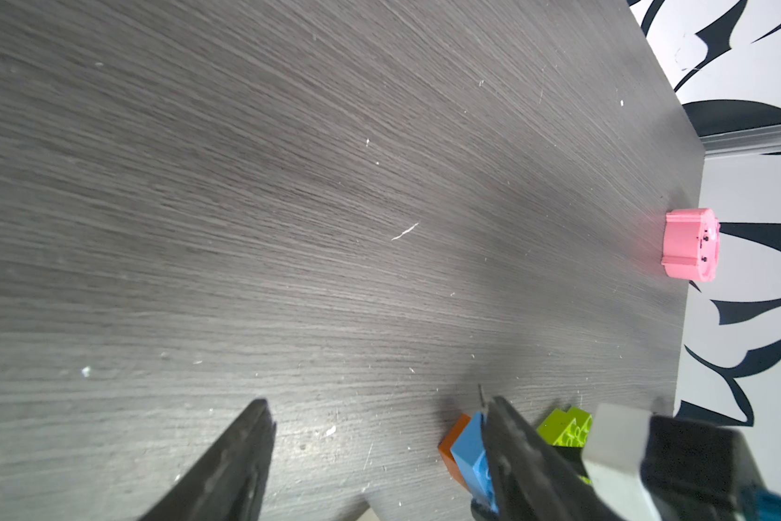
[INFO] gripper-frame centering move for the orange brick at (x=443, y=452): 4.9 centimeters to the right and 13.4 centimeters down
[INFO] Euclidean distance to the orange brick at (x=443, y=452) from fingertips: 15.9 centimeters
